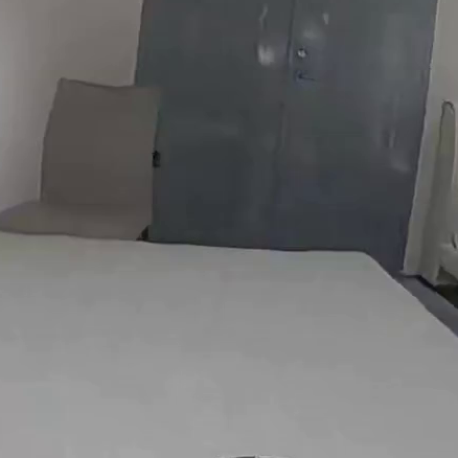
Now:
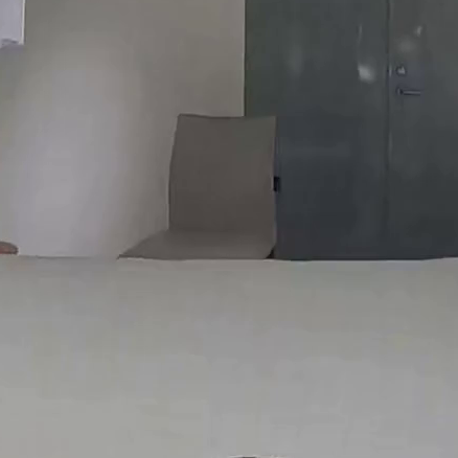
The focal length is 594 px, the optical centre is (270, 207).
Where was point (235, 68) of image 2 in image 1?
[130, 37]
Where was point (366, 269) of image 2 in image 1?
[236, 259]
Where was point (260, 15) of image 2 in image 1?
out of view
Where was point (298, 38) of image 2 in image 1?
[198, 11]
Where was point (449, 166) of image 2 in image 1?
[343, 157]
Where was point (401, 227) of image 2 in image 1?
[288, 215]
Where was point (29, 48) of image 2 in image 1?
out of view
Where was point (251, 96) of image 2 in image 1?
[143, 68]
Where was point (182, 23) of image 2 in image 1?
out of view
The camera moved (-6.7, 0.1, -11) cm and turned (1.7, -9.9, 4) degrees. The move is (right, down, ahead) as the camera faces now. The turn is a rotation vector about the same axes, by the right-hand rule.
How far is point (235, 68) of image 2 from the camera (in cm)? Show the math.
Match in image 1: (130, 37)
Lens distortion: too large to triangulate
Estimated depth ≈ 285.5 cm
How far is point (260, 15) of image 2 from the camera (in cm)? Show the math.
Match in image 1: out of view, so can't triangulate
Estimated depth ≈ 282.0 cm
